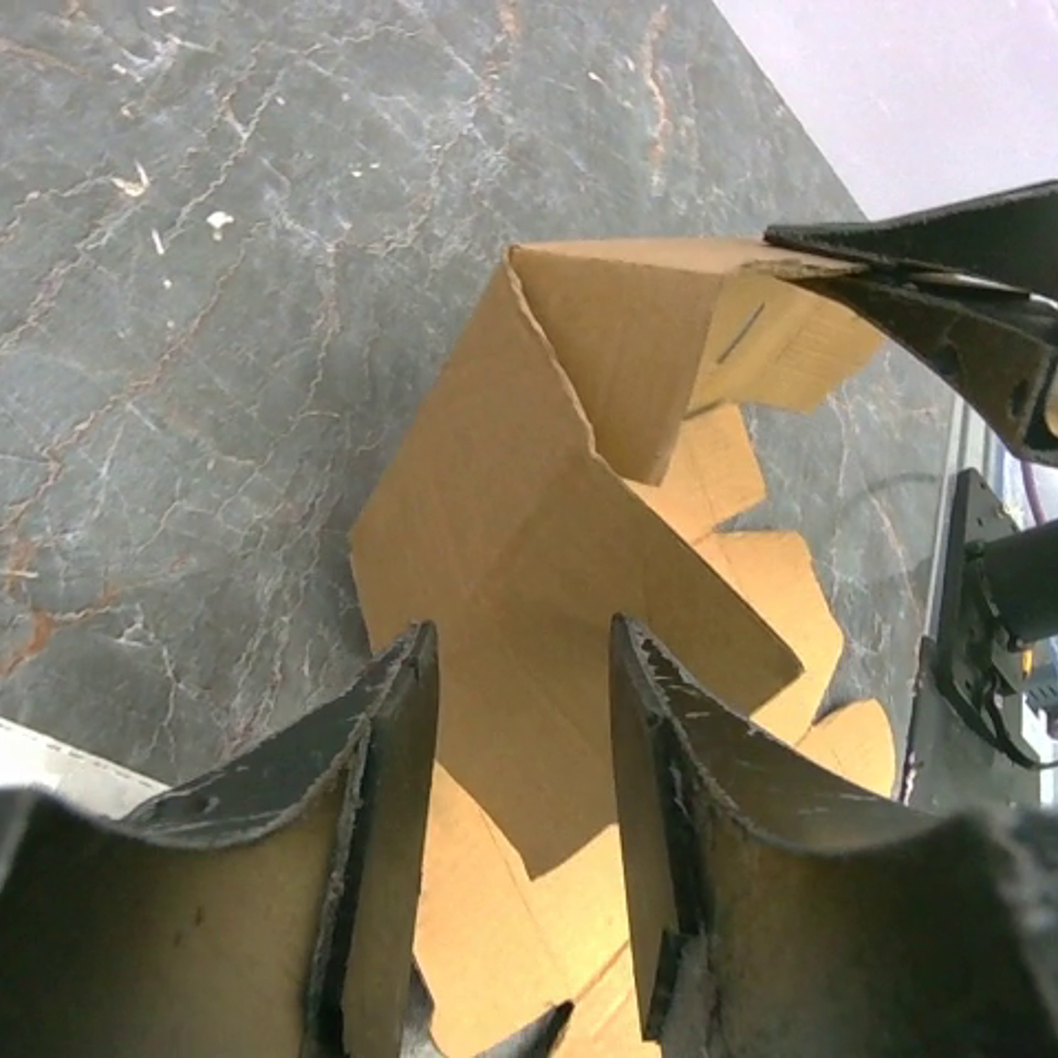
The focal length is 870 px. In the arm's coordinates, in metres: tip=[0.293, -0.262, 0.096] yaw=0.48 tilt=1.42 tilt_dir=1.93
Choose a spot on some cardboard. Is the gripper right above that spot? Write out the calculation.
Cardboard: at (508, 530)
Where the gripper would land: (305, 753)
Gap right in the picture ≈ 0.002 m
Gap up in the picture ≈ 0.027 m
Picture right, in the arm's axes = (cos(yaw), sin(yaw)) = (cos(0.48), sin(0.48)) = (0.887, 0.462)
Picture up, in the arm's axes = (-sin(yaw), cos(yaw)) = (-0.462, 0.887)
Move = gap right × picture right + gap up × picture up = 0.002 × (0.887, 0.462) + 0.027 × (-0.462, 0.887) = (-0.011, 0.025) m
Target = tip + move = (0.293, -0.262) + (-0.011, 0.025) = (0.282, -0.237) m
Length of the move = √((-0.011)² + 0.025²) = 0.027 m
Lined up (within 0.02 m)? 0.027 ≥ 0.02, so no
